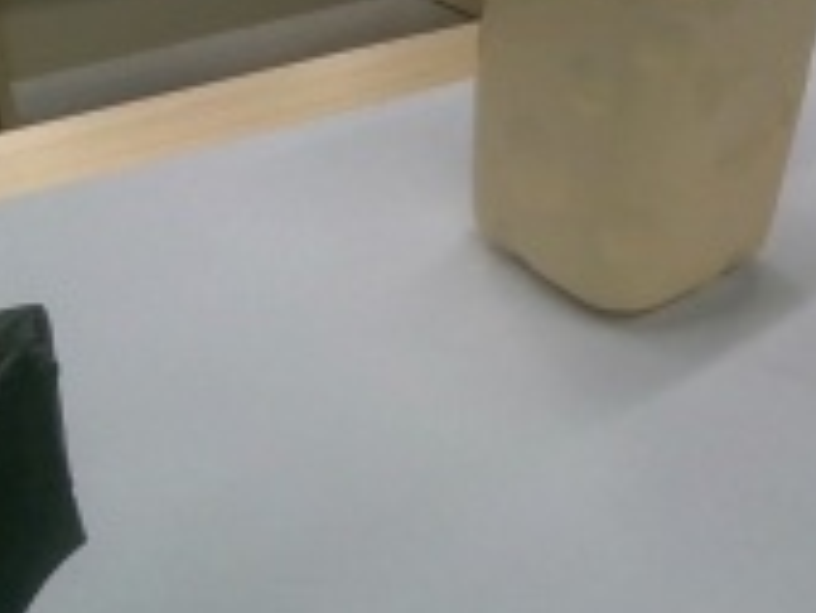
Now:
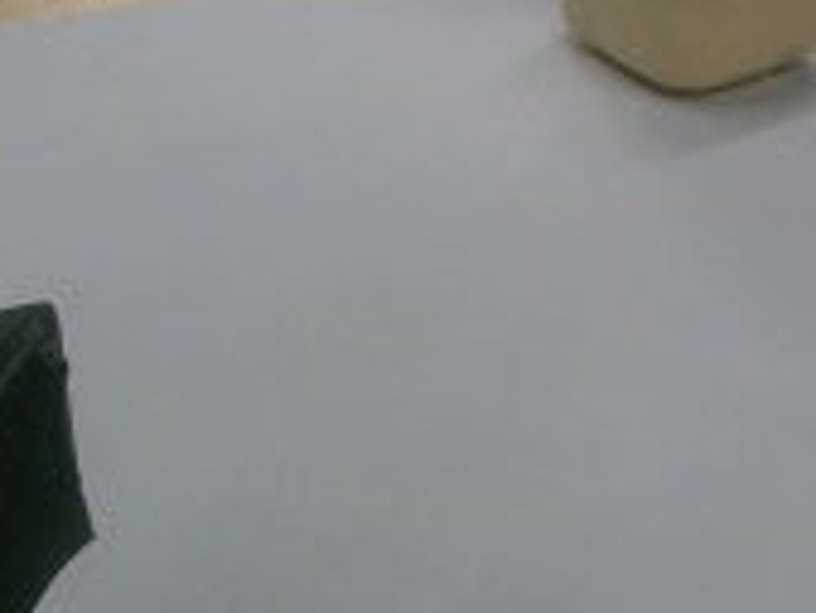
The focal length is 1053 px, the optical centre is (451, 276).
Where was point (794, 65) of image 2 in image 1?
[740, 265]
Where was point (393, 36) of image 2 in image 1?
[275, 243]
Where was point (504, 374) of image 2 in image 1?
out of view
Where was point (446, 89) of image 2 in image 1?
[339, 323]
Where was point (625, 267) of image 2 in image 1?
[569, 602]
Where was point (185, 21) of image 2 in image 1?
[25, 233]
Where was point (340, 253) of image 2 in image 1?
[210, 605]
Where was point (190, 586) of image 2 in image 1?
out of view
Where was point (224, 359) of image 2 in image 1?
out of view
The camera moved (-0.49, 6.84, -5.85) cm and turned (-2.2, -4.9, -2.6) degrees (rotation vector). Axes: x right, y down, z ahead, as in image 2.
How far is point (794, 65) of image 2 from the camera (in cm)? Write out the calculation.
In image 1: (740, 265)
Lens distortion: small
With the camera's turn undone = (740, 265) rotated by (2.2, 4.9, 2.6) degrees = (841, 239)
Parallax in y = 239 - 65 = 174 px
Pixels from centre = 239 - 276 = -37 px
Depth = (focal length * move down - pixels from centre * move ahead) / parallax = (1053 * 6.84 - (-37) * (-5.85)) / 174 = (7202.52 - 216.45) / 174 = 6986.07 / 174 = 40.1 cm
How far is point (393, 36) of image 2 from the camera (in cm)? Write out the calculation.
In image 1: (275, 243)
Lens distortion: small
With the camera's turn undone = (275, 243) rotated by (2.2, 4.9, 2.6) degrees = (369, 197)
Parallax in y = 197 - 36 = 161 px
Pixels from centre = 197 - 276 = -79 px
Depth = (focal length * move down - pixels from centre * move ahead) / parallax = (1053 * 6.84 - (-79) * (-5.85)) / 161 = (7202.52 - 462.15) / 161 = 6740.37 / 161 = 41.9 cm
